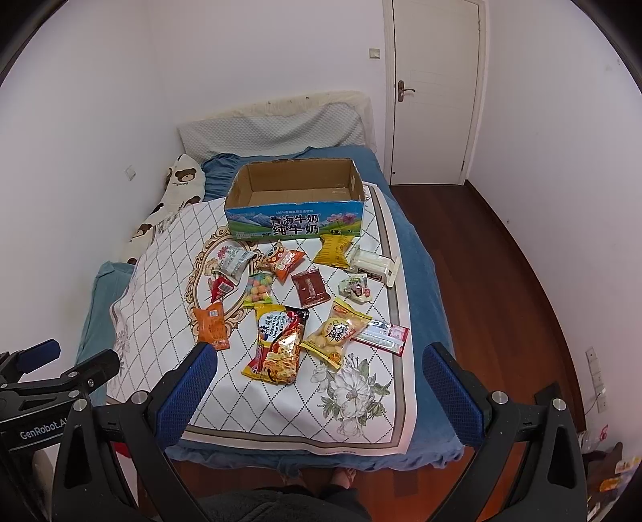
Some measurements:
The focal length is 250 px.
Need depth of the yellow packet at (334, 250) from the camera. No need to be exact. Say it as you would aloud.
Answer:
five hundred thirteen millimetres
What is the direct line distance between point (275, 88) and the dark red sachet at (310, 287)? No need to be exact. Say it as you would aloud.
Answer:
one thousand six hundred forty-seven millimetres
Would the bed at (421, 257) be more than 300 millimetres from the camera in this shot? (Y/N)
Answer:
Y
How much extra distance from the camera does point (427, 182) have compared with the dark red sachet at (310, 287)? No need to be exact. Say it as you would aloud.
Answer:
one thousand six hundred five millimetres
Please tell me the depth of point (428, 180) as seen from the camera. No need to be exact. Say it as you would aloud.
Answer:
two thousand seventy-three millimetres
